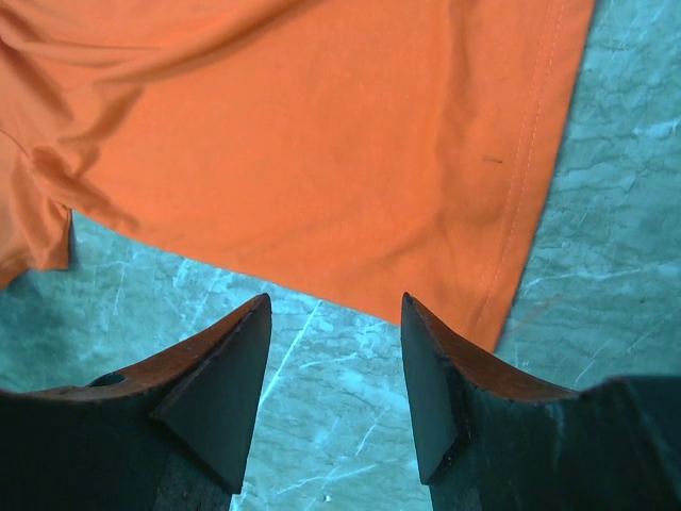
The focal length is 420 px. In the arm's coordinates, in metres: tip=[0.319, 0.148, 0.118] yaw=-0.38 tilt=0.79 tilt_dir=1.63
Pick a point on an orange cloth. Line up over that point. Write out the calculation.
Orange cloth: pixel (351, 153)
Going straight down, the gripper lands at: (412, 255)
Error right in the image ≈ -0.037 m
Error up in the image ≈ 0.058 m
Image right, in the arm's axes = (cos(yaw), sin(yaw)) = (cos(-0.38), sin(-0.38)) = (0.929, -0.371)
Image up, in the arm's axes = (-sin(yaw), cos(yaw)) = (0.371, 0.929)
Move = error right × image right + error up × image up = -0.037 × (0.929, -0.371) + 0.058 × (0.371, 0.929) = (-0.013, 0.068) m
Target = tip + move = (0.319, 0.148) + (-0.013, 0.068) = (0.306, 0.216) m
Length of the move = √((-0.013)² + 0.068²) = 0.069 m
Lined up before the move (within 0.02 m)? 0.069 ≥ 0.02, so no
